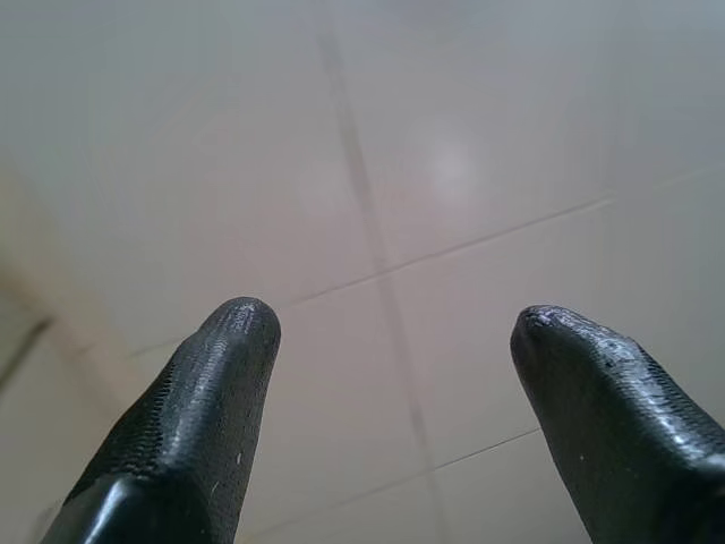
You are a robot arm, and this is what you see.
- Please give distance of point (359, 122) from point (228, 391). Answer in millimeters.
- 262 mm
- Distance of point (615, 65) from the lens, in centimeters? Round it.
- 32 cm
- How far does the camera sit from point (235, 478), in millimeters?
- 70 mm
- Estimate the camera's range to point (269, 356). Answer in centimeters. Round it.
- 9 cm
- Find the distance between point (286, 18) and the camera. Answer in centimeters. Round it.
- 26 cm
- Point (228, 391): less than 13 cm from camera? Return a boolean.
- true
